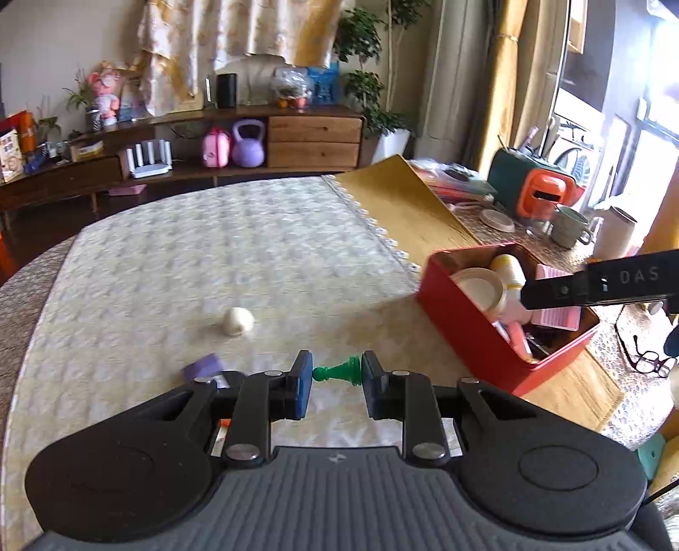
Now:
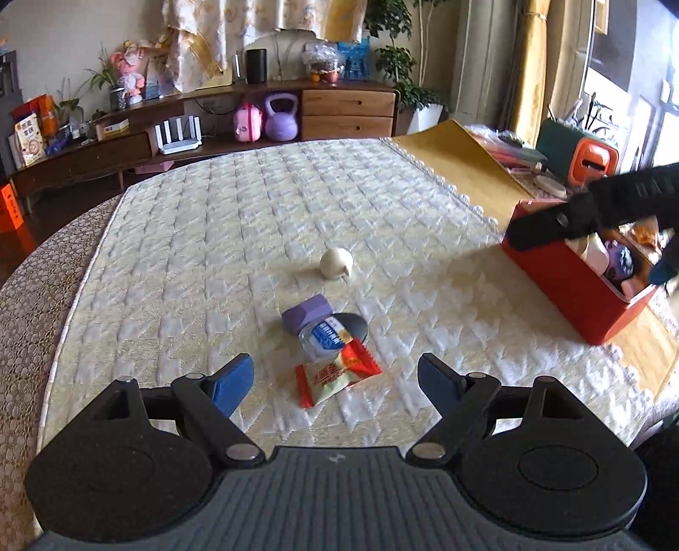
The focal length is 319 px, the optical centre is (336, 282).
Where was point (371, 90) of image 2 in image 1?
[338, 116]
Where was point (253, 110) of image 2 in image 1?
[221, 136]
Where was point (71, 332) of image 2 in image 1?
[27, 369]
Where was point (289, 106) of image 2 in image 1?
[256, 132]
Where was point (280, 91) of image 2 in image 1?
[248, 117]
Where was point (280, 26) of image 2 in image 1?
[251, 50]
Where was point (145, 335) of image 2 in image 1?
[82, 378]
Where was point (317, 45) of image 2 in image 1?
[285, 71]
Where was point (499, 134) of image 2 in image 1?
[445, 168]
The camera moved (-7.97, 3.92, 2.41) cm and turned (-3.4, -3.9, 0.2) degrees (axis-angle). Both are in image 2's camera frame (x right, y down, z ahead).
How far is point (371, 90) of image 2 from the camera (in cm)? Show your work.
Match in image 1: (338, 116)
Lens distortion: too large to triangulate
Depth by eye ≈ 144.0 cm
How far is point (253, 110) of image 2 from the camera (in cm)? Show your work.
Match in image 1: (221, 136)
Lens distortion: too large to triangulate
Depth by eye ≈ 144.8 cm
